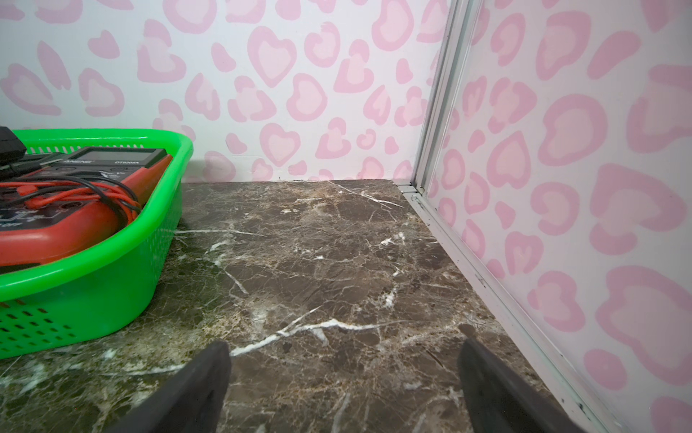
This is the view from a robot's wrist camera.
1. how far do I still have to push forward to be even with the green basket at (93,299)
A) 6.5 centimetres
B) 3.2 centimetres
A)
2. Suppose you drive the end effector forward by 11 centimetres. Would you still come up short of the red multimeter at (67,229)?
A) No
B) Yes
A)
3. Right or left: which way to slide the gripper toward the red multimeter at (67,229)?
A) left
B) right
A)
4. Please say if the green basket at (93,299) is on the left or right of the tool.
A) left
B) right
A)
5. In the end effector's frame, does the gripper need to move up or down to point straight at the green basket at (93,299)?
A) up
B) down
B)
